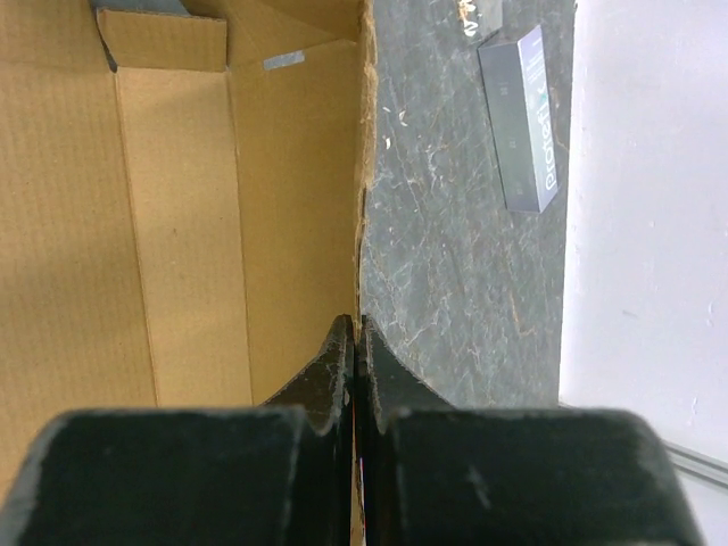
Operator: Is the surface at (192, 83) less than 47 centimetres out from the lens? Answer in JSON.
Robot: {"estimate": true}
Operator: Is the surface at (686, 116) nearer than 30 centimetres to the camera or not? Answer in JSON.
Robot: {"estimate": false}
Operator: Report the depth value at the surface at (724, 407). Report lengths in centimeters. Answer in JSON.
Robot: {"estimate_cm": 59}
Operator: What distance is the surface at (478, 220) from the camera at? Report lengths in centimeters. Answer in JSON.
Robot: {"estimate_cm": 44}
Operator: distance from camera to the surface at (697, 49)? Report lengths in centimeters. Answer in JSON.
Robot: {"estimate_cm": 47}
